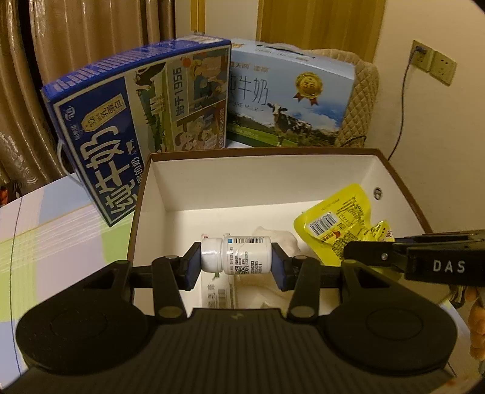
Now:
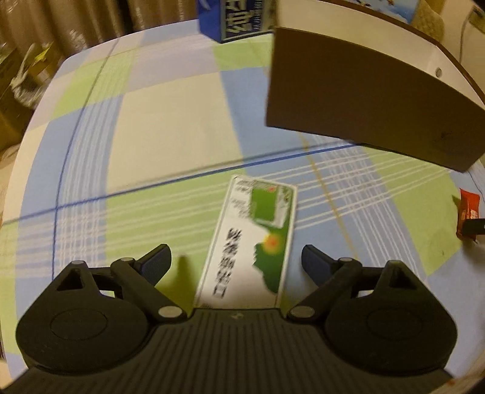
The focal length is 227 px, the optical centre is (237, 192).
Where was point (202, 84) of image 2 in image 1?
hidden
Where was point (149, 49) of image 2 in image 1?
[46, 234]
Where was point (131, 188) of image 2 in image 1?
out of view
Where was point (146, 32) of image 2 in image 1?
[44, 192]
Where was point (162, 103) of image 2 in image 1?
hidden
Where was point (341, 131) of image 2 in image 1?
hidden
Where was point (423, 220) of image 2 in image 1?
out of view
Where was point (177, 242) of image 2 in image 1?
out of view
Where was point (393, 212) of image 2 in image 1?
out of view
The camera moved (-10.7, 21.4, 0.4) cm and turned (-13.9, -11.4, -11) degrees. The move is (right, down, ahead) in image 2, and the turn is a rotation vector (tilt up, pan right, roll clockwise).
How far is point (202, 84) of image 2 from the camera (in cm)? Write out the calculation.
Match in image 1: hidden, so can't triangulate
Depth by eye ≈ 28.7 cm
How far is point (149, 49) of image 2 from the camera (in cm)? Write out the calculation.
Match in image 1: (46, 234)
Lens distortion: too large to triangulate
Depth by eye ≈ 35.3 cm
